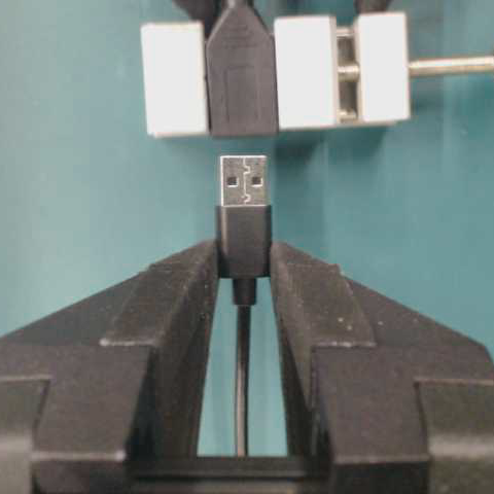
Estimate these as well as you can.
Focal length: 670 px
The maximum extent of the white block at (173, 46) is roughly 3.1 cm.
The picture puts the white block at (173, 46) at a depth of 18.7 cm.
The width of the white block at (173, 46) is 1.7 cm.
